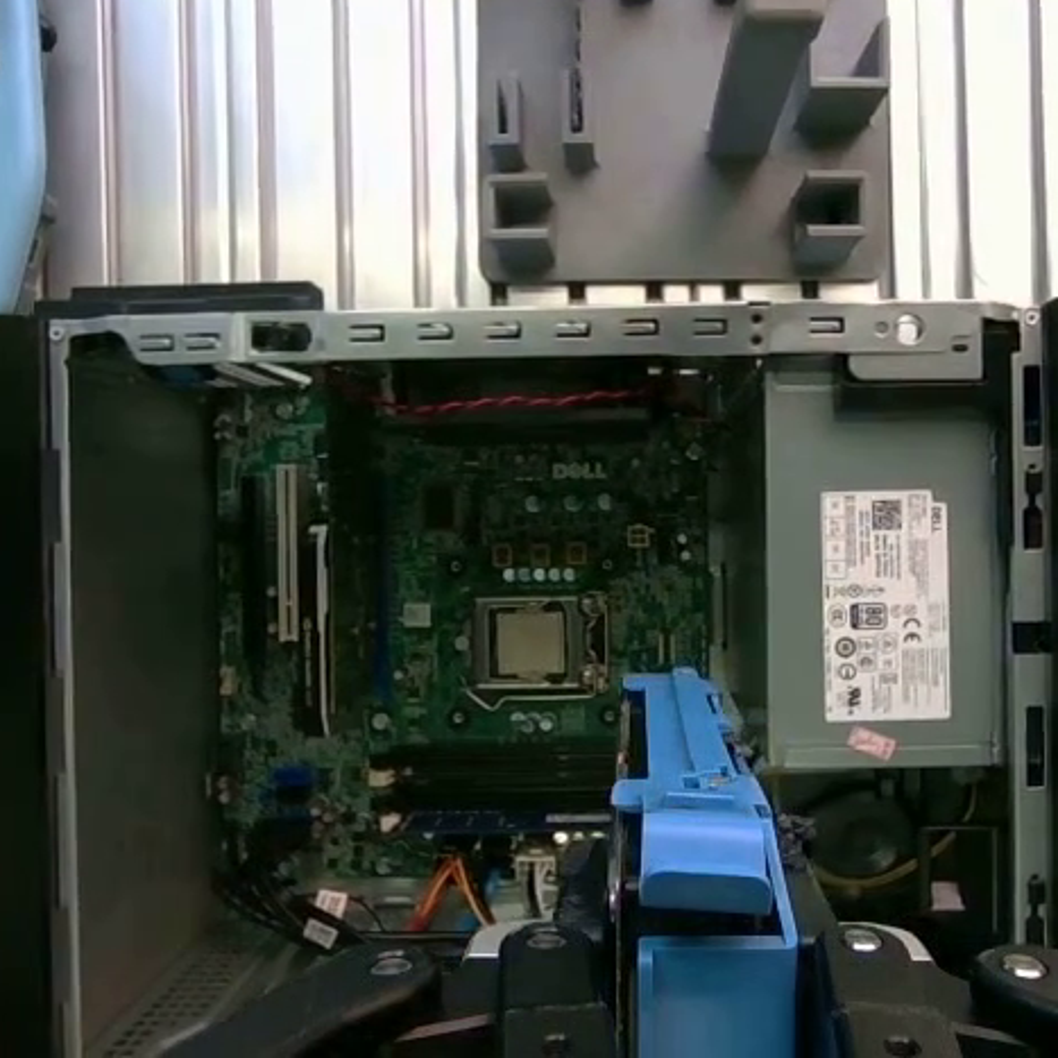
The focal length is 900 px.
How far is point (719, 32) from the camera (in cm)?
44.8
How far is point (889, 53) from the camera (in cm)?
41.1
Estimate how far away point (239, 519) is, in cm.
44.1
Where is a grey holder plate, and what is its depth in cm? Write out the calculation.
Location: (615, 180)
Opposite edges: (481, 126), (886, 126)
Apparent span = 886 - 481 = 405 px
Real span ≈ 20.4 cm
Depth = focal length · real span / apparent span = 900 · 20.4 / 405 = 45.3 cm
